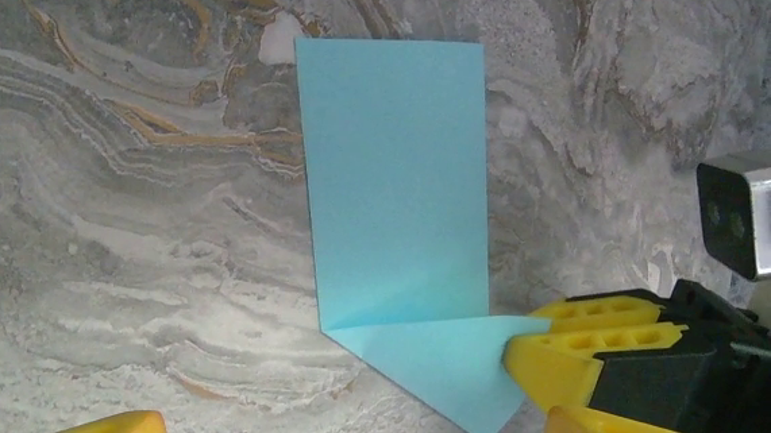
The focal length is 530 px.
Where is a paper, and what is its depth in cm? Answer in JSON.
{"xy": [394, 109], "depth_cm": 20.5}
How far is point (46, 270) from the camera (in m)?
0.13
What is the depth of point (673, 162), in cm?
40.5
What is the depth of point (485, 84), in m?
0.24
